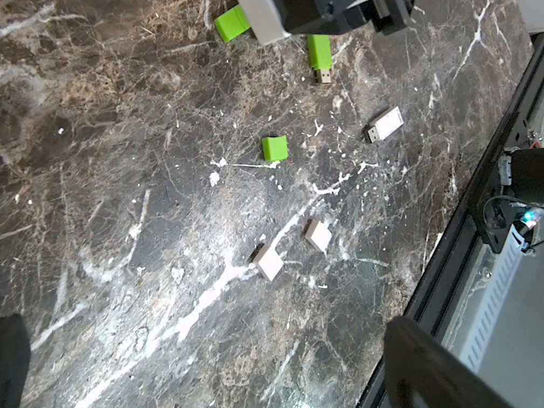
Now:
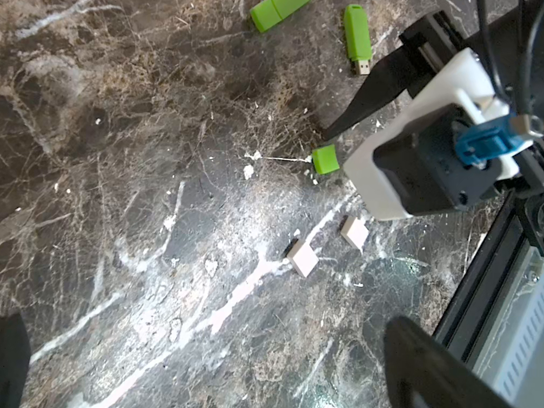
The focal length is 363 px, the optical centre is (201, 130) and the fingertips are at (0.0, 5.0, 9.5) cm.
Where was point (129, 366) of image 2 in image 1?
[94, 378]
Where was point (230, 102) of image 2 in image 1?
[196, 111]
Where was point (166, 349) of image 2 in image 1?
[131, 359]
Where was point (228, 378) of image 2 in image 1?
[196, 384]
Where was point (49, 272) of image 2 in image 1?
[9, 285]
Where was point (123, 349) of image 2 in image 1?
[87, 361]
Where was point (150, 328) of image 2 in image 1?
[116, 339]
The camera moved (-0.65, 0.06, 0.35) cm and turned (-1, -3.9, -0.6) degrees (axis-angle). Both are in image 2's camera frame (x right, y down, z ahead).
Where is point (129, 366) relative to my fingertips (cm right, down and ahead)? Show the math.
Match in image 1: (94, 378)
Lens distortion: small
With the camera's turn undone = (94, 378) rotated by (1, 3.9, 0.6) degrees = (119, 364)
Parallax in x = 119 − 129 = -10 px
Pixels from centre = 119 − 201 = -82 px
Depth = (focal length × move right − pixels from centre × move ahead) ÷ parallax = (363 × (-0.65) − (-82) × 0.35) ÷ (-10) = (-235.95 − (-28.7)) ÷ (-10) = -207.25 ÷ (-10) = 20.7 cm
Right of the camera ≈ -4.1 cm
Down from the camera ≈ 12.6 cm
Offset = (right, down, depth) − fingertips = (-4.1, 12.6, 20.7) − (0.0, 5.0, 9.5) = (-4.1, 7.6, 11.2) cm
Is that point where the fingertips would close? no
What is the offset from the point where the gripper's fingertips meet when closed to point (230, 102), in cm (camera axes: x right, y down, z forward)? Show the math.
Match in image 1: (196, 111)
Lens distortion: small
With the camera's turn undone = (196, 111) rotated by (1, 3.9, 0.6) degrees = (221, 105)
Parallax in x = 221 − 230 = -9 px, too small to triangulate
Depth ≈ 24.8 cm
Right of the camera ≈ 2.0 cm
Down from the camera ≈ -1.7 cm
Offset = (right, down, depth) − fingertips = (2.0, -1.7, 24.8) − (0.0, 5.0, 9.5) = (2.0, -6.7, 15.3) cm
Is that point where the fingertips would close? no
